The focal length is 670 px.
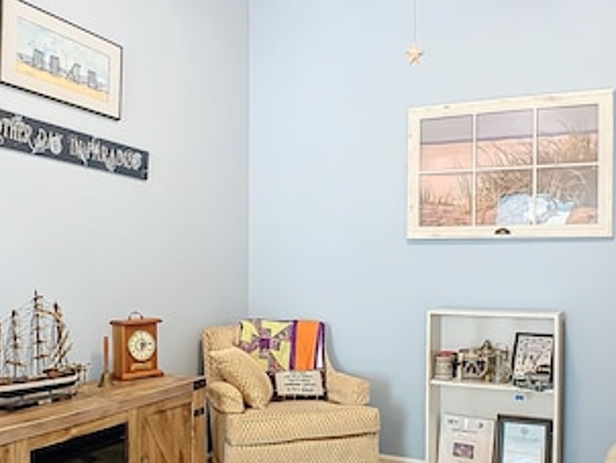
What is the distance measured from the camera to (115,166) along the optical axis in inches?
124

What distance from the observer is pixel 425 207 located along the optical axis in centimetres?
377

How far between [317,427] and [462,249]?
128 cm

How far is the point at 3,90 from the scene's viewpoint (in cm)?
263

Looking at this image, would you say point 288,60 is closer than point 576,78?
No

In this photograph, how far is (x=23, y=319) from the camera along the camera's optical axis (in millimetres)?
2639

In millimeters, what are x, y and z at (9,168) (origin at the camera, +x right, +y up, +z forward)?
(-1164, 240, 2629)

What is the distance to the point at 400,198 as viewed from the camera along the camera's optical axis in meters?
3.84

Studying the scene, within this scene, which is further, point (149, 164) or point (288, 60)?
point (288, 60)

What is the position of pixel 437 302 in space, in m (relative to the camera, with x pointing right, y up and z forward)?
(0.71, -0.40, 3.72)

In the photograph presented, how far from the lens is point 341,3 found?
4074mm

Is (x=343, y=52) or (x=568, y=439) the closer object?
(x=568, y=439)

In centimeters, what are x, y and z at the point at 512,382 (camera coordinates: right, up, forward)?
(103, -77, 337)

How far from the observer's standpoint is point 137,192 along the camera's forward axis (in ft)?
10.9

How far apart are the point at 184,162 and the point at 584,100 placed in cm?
207

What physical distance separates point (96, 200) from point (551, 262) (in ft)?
7.45

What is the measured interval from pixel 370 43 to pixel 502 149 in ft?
3.26

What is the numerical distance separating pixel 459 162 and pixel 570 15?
887 mm

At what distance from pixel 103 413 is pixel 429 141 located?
231cm

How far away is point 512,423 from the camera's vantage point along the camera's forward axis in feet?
11.3

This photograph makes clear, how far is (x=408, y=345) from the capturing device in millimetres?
3770
